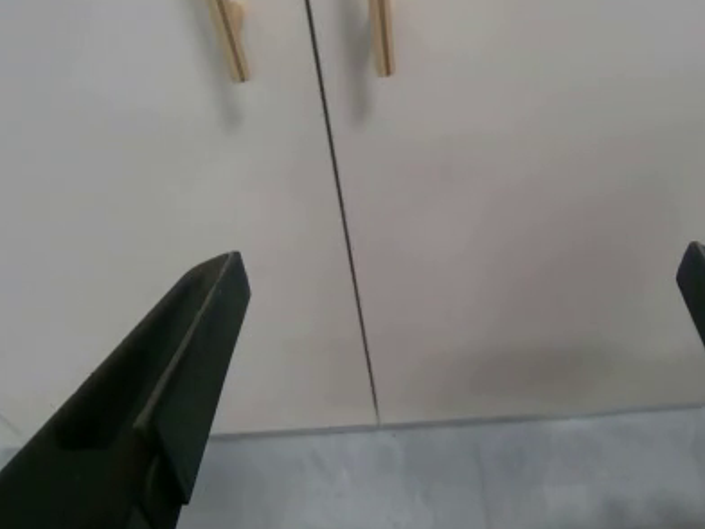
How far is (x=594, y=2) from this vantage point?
0.32m

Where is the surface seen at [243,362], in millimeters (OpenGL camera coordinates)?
(-106, -99, -597)

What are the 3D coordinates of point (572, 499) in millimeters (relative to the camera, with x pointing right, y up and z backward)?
(292, -310, -724)

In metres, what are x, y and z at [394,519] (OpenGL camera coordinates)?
(0.057, -0.332, -0.743)

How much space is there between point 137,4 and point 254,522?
2.113ft

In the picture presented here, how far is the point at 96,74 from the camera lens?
0.37 metres

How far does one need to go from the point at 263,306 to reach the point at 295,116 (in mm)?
201

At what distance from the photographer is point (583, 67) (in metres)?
0.35

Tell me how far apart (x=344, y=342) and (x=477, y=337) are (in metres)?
0.13

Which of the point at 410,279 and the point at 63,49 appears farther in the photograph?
the point at 410,279

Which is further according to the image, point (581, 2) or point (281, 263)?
point (281, 263)

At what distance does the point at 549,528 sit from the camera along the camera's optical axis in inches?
27.75

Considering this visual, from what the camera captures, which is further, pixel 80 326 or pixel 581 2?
pixel 80 326

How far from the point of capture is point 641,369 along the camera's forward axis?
0.60 meters

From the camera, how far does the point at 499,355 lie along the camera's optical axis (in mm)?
585

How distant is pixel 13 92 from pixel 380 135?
22.2 centimetres

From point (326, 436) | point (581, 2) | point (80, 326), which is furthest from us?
point (326, 436)

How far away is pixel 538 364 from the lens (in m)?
0.60

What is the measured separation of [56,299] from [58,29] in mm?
255

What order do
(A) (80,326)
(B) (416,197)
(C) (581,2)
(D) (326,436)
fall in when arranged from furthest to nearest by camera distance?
(D) (326,436) → (A) (80,326) → (B) (416,197) → (C) (581,2)

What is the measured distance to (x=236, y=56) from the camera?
334 millimetres

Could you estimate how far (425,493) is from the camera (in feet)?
2.50

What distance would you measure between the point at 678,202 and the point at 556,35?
183mm
